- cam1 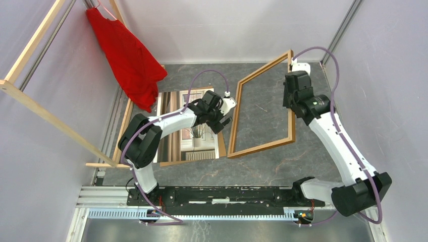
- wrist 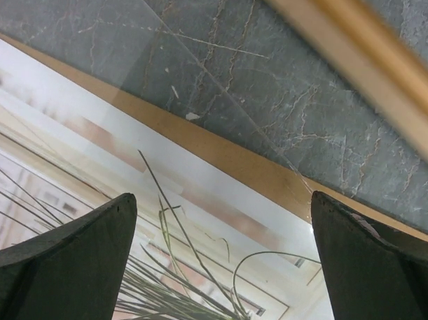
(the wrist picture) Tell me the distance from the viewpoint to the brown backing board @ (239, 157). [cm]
18.1 centimeters from the camera.
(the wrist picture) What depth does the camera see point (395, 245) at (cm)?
Somewhere near 8.0 centimeters.
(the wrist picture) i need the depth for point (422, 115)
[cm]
The depth is 15.9 centimeters.
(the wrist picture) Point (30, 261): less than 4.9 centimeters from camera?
no
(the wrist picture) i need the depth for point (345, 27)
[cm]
That's 15.6 centimeters.
